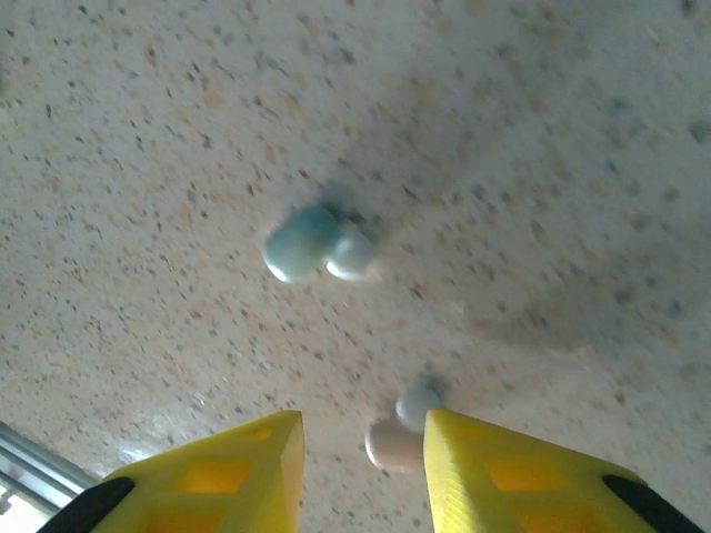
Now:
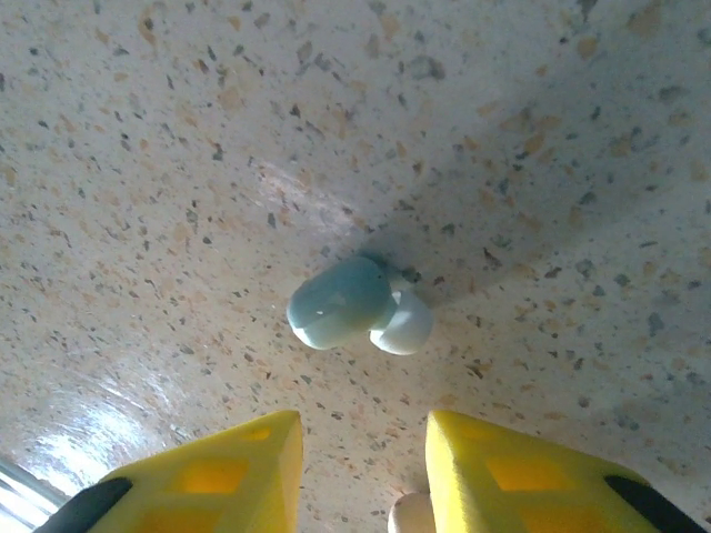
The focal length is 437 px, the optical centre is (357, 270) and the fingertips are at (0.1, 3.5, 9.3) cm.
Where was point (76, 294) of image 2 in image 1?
[107, 279]
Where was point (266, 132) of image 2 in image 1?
[239, 121]
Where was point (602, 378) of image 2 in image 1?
[511, 283]
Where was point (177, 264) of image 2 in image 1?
[183, 239]
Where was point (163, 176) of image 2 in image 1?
[168, 166]
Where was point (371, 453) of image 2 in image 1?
[350, 387]
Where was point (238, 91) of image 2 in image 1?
[217, 92]
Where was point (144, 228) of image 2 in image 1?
[157, 212]
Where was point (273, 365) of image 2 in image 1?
[264, 317]
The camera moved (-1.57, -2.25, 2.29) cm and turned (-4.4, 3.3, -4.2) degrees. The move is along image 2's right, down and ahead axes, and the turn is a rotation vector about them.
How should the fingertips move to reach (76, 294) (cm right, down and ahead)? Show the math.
Match in image 1: (107, 279)
Lens distortion: small
Without the rotation = (107, 279) rotated by (4.4, -3.3, 4.2) degrees = (73, 225)
Parallax in y = 225 - 294 = -69 px
Pixels from centre = 225 - 270 = -45 px
Depth = (focal length * move down - pixels from centre * move ahead) / parallax = (437 * (-2.25) - (-45) * 2.29) / (-69) = (-983.25 - (-103.05)) / (-69) = -880.2 / (-69) = 12.8 cm
Right of the camera = (x - centre x) * depth / focal length = (76 - 357) * 12.8 / 437 = -8.2 cm
Down from the camera = (y - centre y) * depth / focal length = (294 - 270) * 12.8 / 437 = 0.7 cm
From the fingertips = (right, down, depth) - fingertips = (-8.2, 0.7, 12.8) - (0.1, 3.5, 9.3) = (-8.3, -2.8, 3.5) cm
Is that point where the fingertips would close? no
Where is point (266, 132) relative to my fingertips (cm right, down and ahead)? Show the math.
Match in image 1: (239, 121)
Lens distortion: small
Without the rotation = (239, 121) rotated by (4.4, -3.3, 4.2) degrees = (221, 70)
Parallax in y = 70 - 132 = -62 px
Pixels from centre = 70 - 270 = -200 px
Depth = (focal length * move down - pixels from centre * move ahead) / parallax = (437 * (-2.25) - (-200) * 2.29) / (-62) = (-983.25 - (-458)) / (-62) = -525.25 / (-62) = 8.5 cm
Right of the camera = (x - centre x) * depth / focal length = (266 - 357) * 8.5 / 437 = -1.8 cm
Down from the camera = (y - centre y) * depth / focal length = (132 - 270) * 8.5 / 437 = -2.7 cm
From the fingertips = (right, down, depth) - fingertips = (-1.8, -2.7, 8.5) - (0.1, 3.5, 9.3) = (-1.9, -6.2, -0.8) cm
Is that point where the fingertips would close? no
